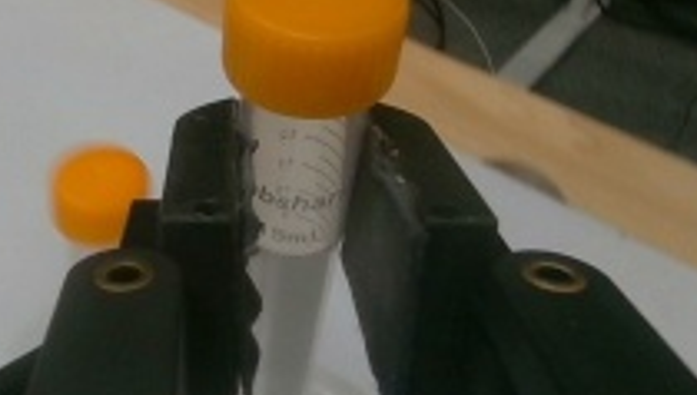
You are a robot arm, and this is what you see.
Give me the range from the camera to the orange cap seen at column 313, row 28. Report lengths in centimeters. Round it. Don't use digits.
six centimetres
How far from the camera would you say the spot at pixel column 24, row 114 is, in centimeters? Round it. Don't use digits.
thirty-two centimetres
Estimate how far from the lens the spot at pixel column 91, row 111 is. Report lengths in centimeters. Round it. Don't use digits.
thirty-three centimetres
The orange cap seen at column 313, row 28 and the spot at pixel column 91, row 111: distance, in centimeters? Round it. Don't use digits.
thirty centimetres
Depth to the spot at pixel column 436, row 370, please. Report lengths in centimeters. Round it. Don't use digits.
eight centimetres
camera to the spot at pixel column 326, row 383 distance pls
Report lengths in centimeters. Round it. Don't use digits.
twenty-six centimetres
